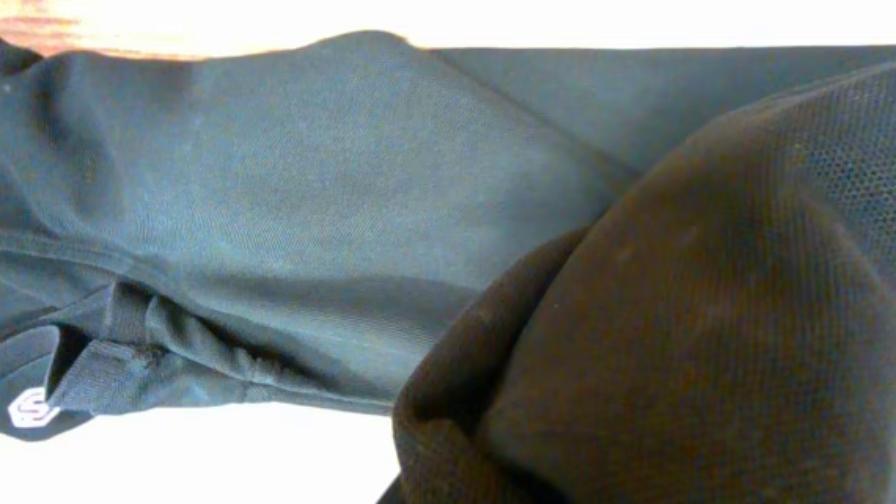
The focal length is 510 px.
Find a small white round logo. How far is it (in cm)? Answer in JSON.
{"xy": [32, 413], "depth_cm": 23.7}
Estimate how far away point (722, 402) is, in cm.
7.0
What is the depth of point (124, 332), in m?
0.19
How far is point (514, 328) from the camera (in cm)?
10.3
